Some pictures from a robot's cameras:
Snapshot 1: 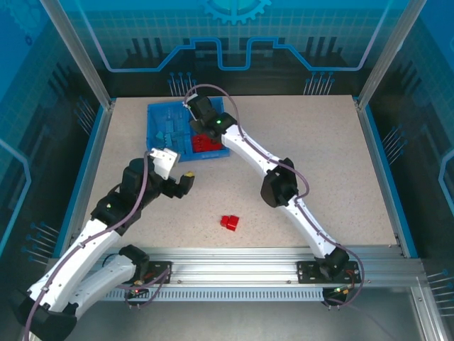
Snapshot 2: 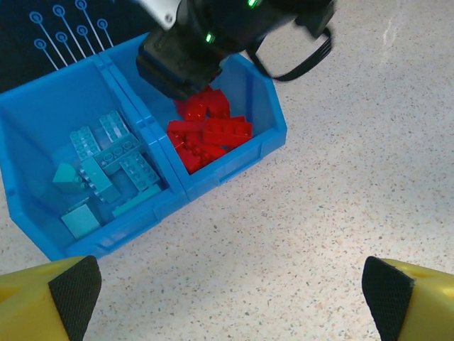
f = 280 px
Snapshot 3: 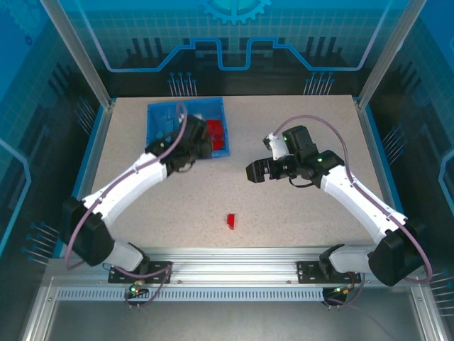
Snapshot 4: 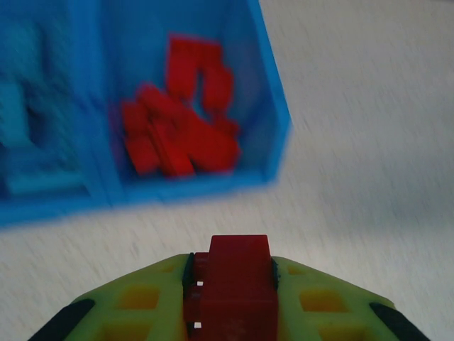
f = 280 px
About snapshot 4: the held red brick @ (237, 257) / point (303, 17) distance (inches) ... 16.8
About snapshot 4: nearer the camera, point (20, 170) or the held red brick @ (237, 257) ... held red brick @ (237, 257)
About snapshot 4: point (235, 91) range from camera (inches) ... 12.0
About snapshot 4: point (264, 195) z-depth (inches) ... 12.6
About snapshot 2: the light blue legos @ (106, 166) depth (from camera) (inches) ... 15.1
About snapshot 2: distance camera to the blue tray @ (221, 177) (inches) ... 13.7
